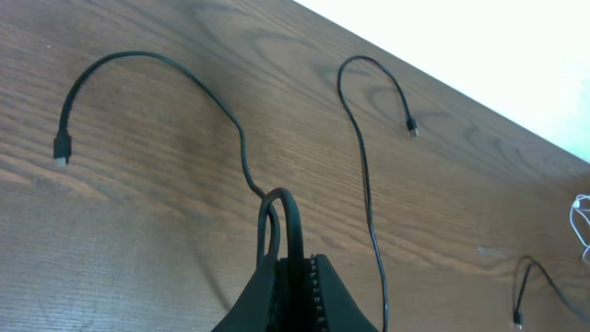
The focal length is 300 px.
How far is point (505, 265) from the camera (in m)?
0.538
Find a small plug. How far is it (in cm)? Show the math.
Pixel: (62, 141)
Endpoints: (62, 131), (62, 166)
Apparent span = 166 - 131 = 35 px
True span: about 3.4 cm
Depth = focal length * true span / apparent span = 300 * 3.4 / 35 = 29.1 cm
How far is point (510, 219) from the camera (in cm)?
57.9
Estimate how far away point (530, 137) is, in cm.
69.2
